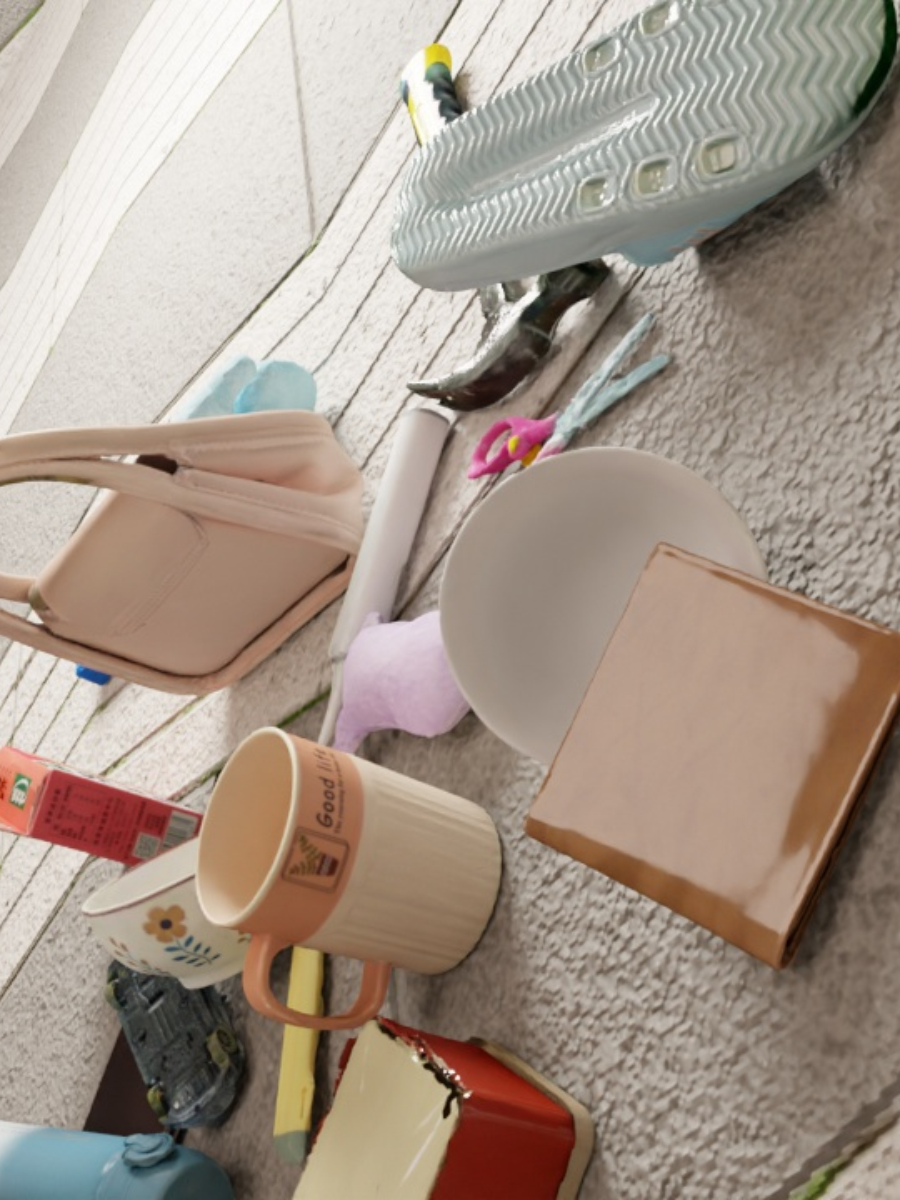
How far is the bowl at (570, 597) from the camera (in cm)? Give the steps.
Edges: (467, 701), (716, 487)
True size ≈ 12.4 cm
Size in pixels = √((716 − 467)² + (701 − 487)²) = 328 px
Focal length ≈ 1530 px
Distance = focal length × true size / size in pixels = 1530 × 12.4 / 328 = 57.8 cm
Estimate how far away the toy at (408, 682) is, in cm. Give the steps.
Edges: (428, 611), (428, 738)
True size ≈ 6.0 cm
Size in pixels = 738 − 611 = 127 px
Distance = focal length × true size / size in pixels = 1530 × 6.0 / 127 = 72.3 cm
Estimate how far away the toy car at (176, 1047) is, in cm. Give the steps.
Edges: (115, 962), (181, 1131)
True size ≈ 9.5 cm
Size in pixels = √((181 − 115)² + (1131 − 962)²) = 181 px
Distance = focal length × true size / size in pixels = 1530 × 9.5 / 181 = 80.3 cm
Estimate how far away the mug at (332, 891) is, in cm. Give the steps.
Edges: (200, 828), (482, 939)
True size ≈ 12.8 cm
Size in pixels = √((482 − 200)² + (939 − 828)²) = 303 px
Distance = focal length × true size / size in pixels = 1530 × 12.8 / 303 = 64.6 cm
